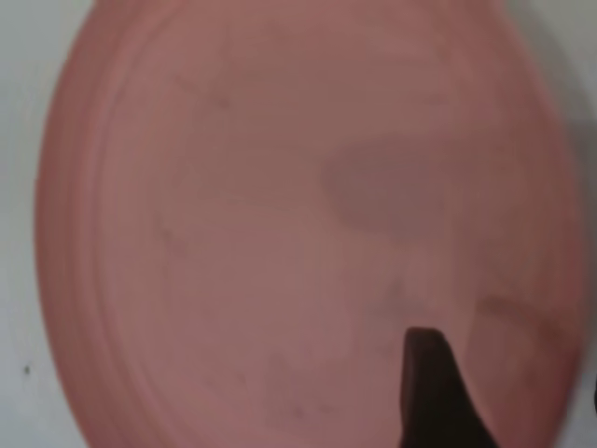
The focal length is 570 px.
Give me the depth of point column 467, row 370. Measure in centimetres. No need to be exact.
About 15 cm.
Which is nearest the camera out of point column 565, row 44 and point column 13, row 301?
Point column 565, row 44.
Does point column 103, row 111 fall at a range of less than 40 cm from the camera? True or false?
True.
